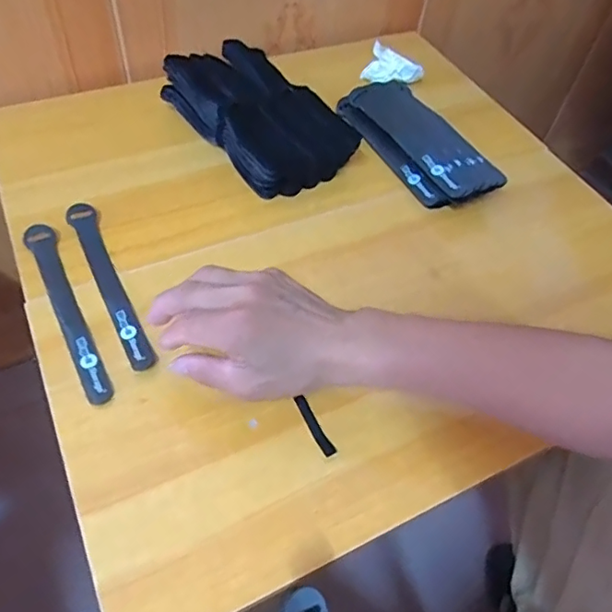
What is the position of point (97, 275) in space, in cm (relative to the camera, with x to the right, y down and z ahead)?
(-19.0, -2.8, 49.9)

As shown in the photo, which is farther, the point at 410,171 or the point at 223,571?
the point at 410,171

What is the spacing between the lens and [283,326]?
0.358 meters

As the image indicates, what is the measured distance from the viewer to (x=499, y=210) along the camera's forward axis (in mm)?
605

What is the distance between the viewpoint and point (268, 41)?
2.433 feet

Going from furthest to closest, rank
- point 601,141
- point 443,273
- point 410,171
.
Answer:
point 601,141 → point 410,171 → point 443,273

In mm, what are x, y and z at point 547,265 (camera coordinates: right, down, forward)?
(256, -43, 580)

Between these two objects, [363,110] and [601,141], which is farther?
[601,141]

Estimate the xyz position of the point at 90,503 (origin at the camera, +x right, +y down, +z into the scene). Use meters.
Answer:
(-0.148, 0.136, 0.375)

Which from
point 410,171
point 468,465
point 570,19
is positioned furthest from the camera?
point 570,19

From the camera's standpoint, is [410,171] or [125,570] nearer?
[125,570]

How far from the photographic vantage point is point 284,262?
52.0 cm

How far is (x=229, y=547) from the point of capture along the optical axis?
366 mm

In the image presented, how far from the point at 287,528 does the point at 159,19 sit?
23.36 inches

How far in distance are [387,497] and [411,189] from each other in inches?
13.27

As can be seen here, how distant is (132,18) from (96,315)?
0.382 meters

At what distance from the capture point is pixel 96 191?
1.836 feet

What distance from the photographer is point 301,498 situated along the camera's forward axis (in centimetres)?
39.0

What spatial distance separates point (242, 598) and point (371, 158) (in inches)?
18.12

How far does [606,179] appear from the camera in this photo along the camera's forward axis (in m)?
1.391

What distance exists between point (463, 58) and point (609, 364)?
833 millimetres

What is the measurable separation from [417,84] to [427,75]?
1.7cm

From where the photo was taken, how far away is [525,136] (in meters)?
0.664
